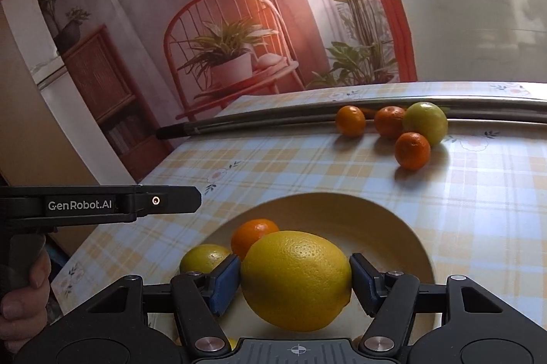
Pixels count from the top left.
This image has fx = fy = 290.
Of the small lemon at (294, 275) and the tangerine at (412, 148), which object has the smaller physical size?
[A] the small lemon
[B] the tangerine
Answer: B
To land on the tangerine, should the small lemon move up or down on screen?
[A] up
[B] down
Answer: A
For a robot that picked up the small lemon, which way would it carry it to reach the tangerine, left or right in the frame?
[A] left
[B] right
Answer: B
With the small lemon as the goal, is the required motion of the green fruit at (424, 118) to the left or to the right in the image?
[A] left
[B] right
Answer: A
In the image, going from the green fruit at (424, 118) to the small lemon, is the direction up or down?
[A] down
[B] up
Answer: A
If a person carried the tangerine to the small lemon, would they be moving it farther from the camera or closer to the camera?
[A] closer
[B] farther
Answer: A
Does moving the small lemon to where the green fruit at (424, 118) is mean moving it farther from the camera or closer to the camera?
[A] farther
[B] closer
Answer: A
